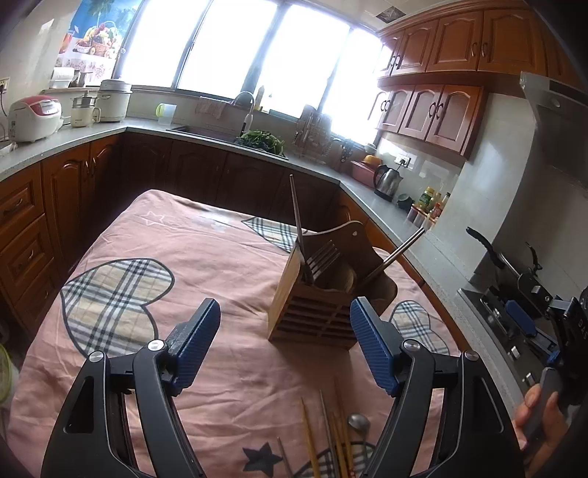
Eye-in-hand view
Where along the depth axis is point (327, 84), counting from the camera?

1663 millimetres.

Tell me which of point (260, 427) and point (219, 92) is more distant from the lens.

Point (219, 92).

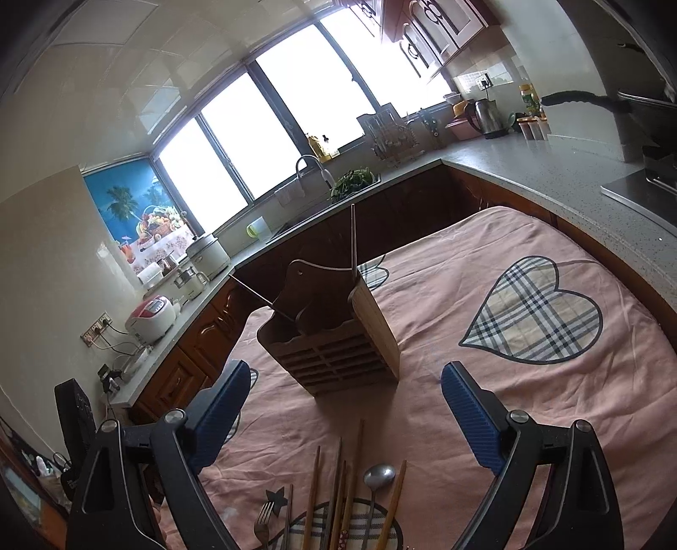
Where along the depth axis is point (384, 476), counting from the camera?

216 millimetres.

Tell me which of point (330, 131) and point (198, 188) is more distant from the lens.

Point (198, 188).

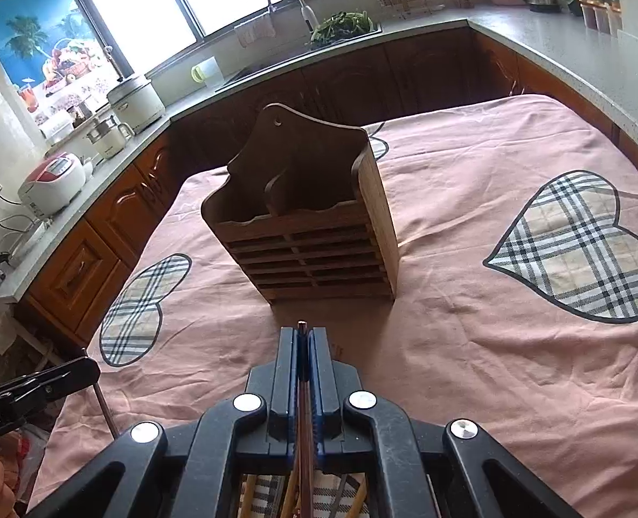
Where along the depth axis is point (210, 7), counting from the camera?

1584 millimetres.

Tell me which of point (567, 340) and point (390, 440) is more distant from the lens.

Point (567, 340).

